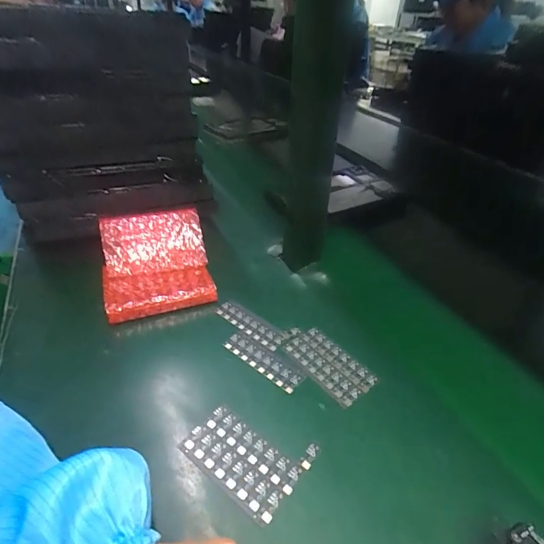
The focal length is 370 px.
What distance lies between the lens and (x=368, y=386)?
0.37 metres

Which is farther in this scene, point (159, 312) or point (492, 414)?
point (159, 312)

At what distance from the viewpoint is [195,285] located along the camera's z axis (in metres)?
0.46

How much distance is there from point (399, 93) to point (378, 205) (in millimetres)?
1231

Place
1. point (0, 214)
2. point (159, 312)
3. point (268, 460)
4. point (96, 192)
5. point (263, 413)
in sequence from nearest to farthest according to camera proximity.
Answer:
point (268, 460)
point (263, 413)
point (159, 312)
point (96, 192)
point (0, 214)

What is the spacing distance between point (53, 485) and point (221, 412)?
0.14 metres

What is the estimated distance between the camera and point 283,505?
0.28 m

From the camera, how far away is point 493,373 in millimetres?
391

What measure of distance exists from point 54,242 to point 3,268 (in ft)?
1.30

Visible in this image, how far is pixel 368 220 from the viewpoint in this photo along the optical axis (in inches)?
29.06

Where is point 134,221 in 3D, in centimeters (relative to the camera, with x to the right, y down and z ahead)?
(-17.3, -6.4, 46.9)

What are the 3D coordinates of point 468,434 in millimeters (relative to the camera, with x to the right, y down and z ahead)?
(181, 149, 342)

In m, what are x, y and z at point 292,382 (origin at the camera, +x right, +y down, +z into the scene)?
(0.020, 0.109, 0.367)

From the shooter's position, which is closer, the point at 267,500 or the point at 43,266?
the point at 267,500

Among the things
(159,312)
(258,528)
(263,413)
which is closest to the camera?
(258,528)

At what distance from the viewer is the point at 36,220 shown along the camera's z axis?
1.515 feet

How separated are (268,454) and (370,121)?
1.39 m

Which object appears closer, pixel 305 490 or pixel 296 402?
pixel 305 490

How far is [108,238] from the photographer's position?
0.46 metres

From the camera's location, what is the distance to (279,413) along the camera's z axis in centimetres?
33.9

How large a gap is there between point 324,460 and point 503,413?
0.18 meters

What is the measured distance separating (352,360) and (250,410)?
11.7 centimetres

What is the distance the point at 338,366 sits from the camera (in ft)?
1.26
